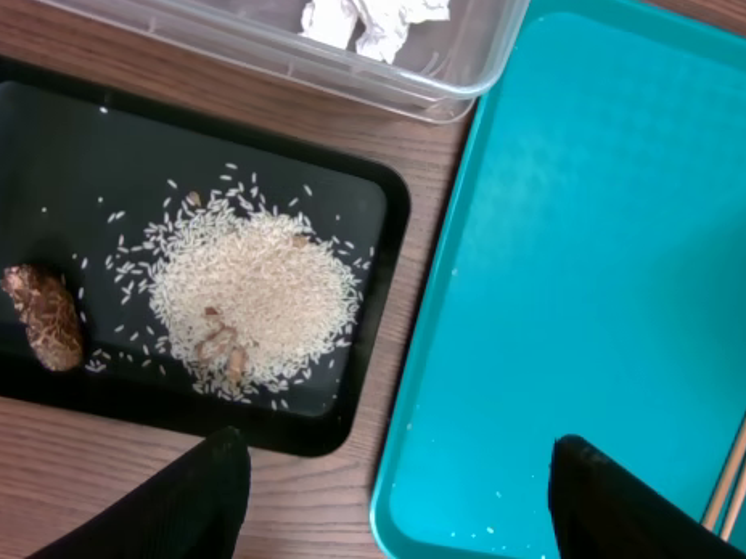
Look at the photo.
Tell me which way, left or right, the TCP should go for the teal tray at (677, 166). Right
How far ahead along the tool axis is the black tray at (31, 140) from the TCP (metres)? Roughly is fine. 0.24 m
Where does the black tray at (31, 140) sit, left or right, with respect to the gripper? Left
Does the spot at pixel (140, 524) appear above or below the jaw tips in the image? Below
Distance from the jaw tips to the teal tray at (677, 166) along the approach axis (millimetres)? 293 mm
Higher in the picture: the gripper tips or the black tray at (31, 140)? The black tray at (31, 140)
